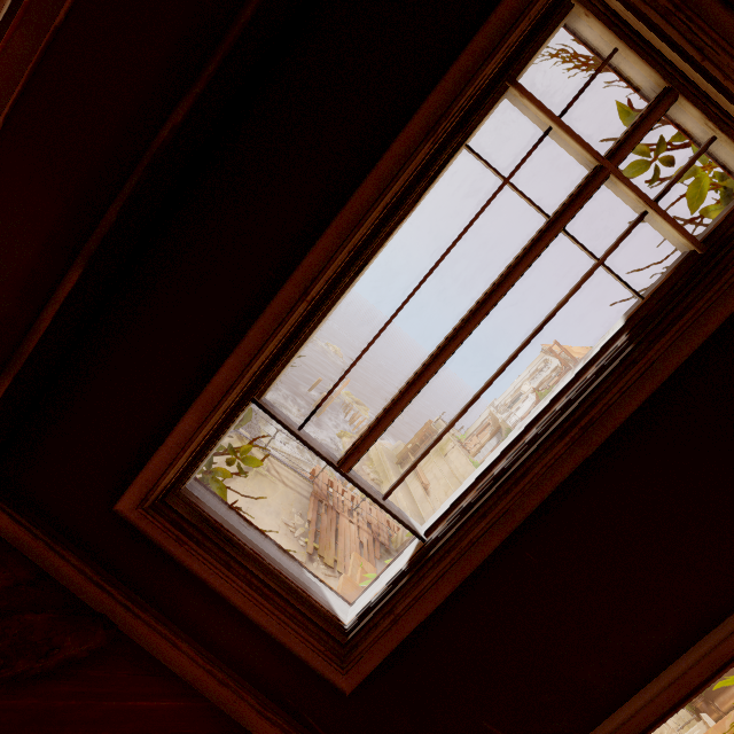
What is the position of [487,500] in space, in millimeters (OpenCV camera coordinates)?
(496, 548, 1505)

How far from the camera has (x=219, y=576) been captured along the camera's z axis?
157 cm

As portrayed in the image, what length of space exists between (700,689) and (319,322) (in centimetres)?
215

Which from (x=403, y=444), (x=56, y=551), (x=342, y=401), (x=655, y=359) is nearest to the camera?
(x=655, y=359)

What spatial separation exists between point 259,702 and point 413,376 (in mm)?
1647

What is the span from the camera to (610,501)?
1469 mm

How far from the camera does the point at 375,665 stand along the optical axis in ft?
5.21

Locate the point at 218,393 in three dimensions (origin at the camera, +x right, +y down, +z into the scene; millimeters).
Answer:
(-597, 108, 1476)

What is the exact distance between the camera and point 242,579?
1599 millimetres

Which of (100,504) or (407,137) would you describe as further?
(100,504)

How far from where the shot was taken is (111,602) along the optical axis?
5.37ft

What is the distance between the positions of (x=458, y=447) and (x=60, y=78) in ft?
106

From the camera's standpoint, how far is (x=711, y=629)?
4.95 feet

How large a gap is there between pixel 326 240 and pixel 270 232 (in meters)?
0.24

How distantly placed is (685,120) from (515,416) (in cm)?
3615

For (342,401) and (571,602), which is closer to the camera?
(571,602)

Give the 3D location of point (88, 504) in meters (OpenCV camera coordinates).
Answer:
(-1.24, 0.61, 1.64)

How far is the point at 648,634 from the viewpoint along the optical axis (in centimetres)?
153

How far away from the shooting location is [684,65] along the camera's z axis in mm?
1282

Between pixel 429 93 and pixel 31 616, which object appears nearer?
pixel 429 93

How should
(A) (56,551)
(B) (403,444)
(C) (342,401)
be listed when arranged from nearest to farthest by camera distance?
(A) (56,551), (B) (403,444), (C) (342,401)

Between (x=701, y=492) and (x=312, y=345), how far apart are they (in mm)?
71789

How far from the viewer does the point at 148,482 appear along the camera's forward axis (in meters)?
1.55
